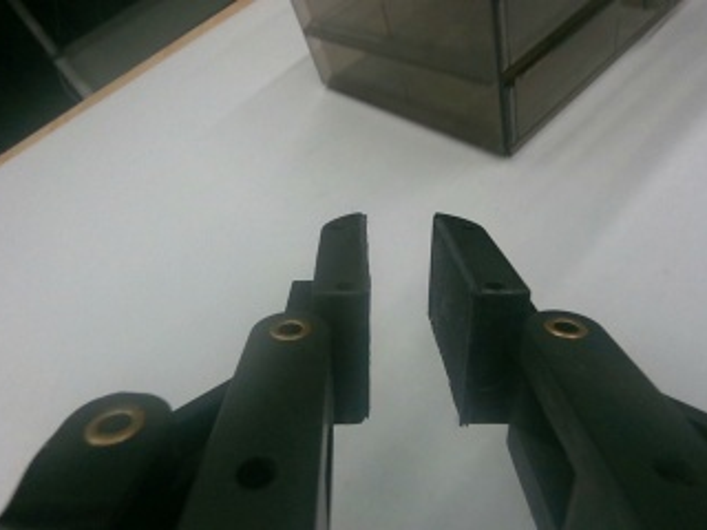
**Question:** Estimate the camera's range to point column 555, row 49. Tell me briefly.
**Answer:** Close to 184 mm.

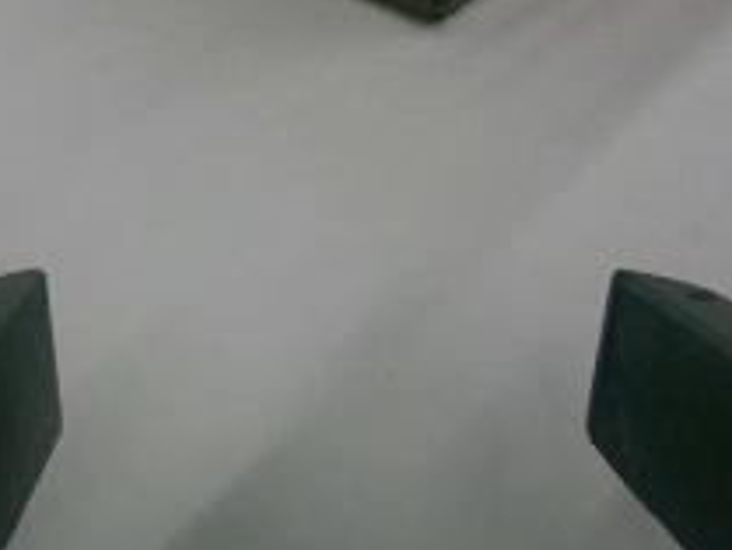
**Question:** Estimate the camera's range to point column 309, row 85. Tell me briefly.
**Answer:** Close to 182 mm.

